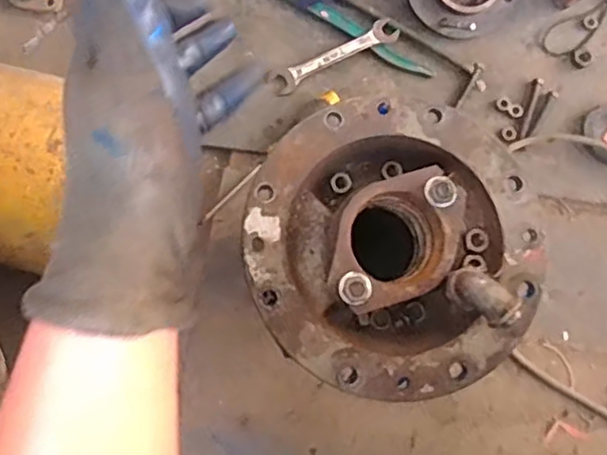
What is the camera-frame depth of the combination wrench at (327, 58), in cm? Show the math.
Edge pixels: (272, 86), (396, 26)
True span parallel to the image plane ~ 18.0 cm
Span in pixels = sqrt((396 - 272)**2 + (86 - 26)**2) = 138 px
Focal length ~ 630 px
Depth = focal length * true span / span in pixels = 630 * 18.0 / 138 = 82.2 cm
